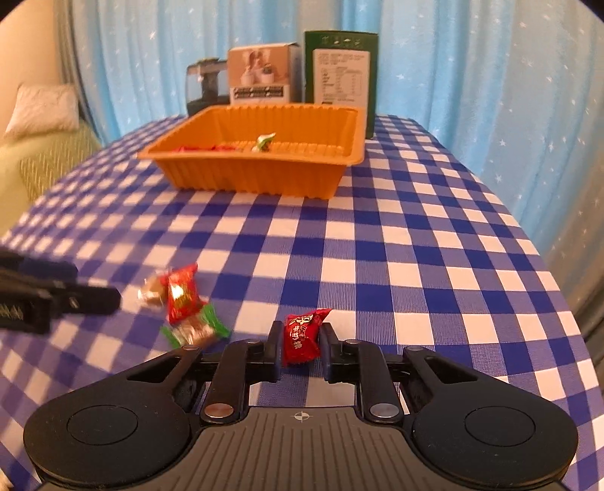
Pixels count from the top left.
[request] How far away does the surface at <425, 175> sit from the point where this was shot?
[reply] 36.1 cm
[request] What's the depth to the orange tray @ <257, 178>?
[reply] 30.5 cm
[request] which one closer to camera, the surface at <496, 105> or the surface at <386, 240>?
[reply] the surface at <386, 240>
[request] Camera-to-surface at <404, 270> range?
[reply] 22.8 cm
